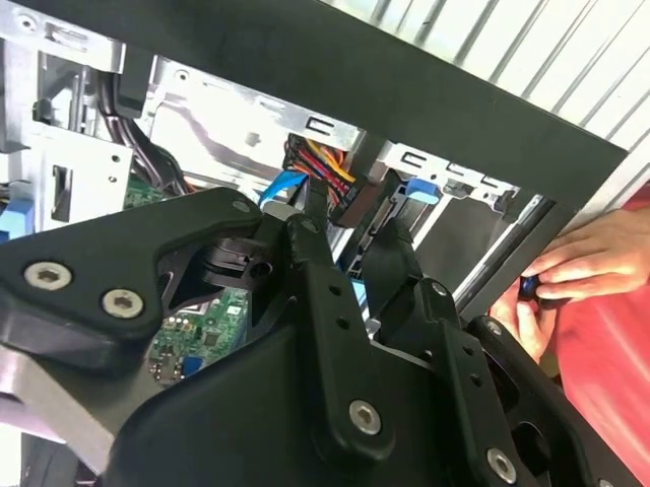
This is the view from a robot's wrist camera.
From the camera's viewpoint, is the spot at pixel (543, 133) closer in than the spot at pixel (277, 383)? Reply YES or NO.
NO.

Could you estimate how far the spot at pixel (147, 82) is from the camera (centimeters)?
Approx. 14.6 cm.

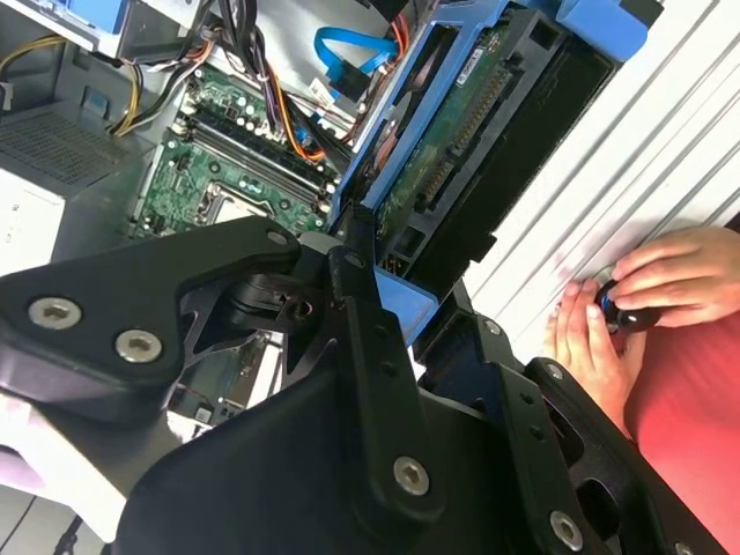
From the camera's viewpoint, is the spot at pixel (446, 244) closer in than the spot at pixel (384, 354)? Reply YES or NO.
NO.

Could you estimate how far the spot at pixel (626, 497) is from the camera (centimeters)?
Approx. 9.3 cm.

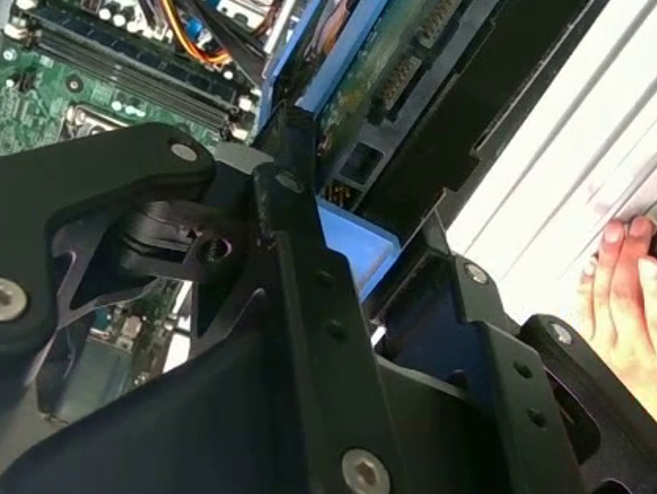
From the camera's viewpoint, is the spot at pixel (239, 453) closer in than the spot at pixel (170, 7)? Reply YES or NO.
YES.

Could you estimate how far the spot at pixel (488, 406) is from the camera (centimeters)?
Approx. 9.2 cm.

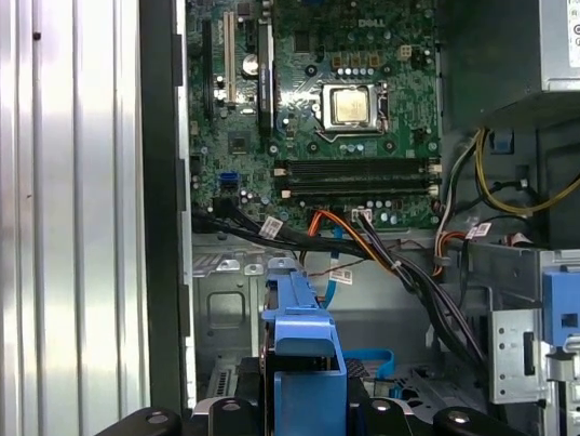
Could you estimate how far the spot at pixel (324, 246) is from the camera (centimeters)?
Approx. 36.6 cm.

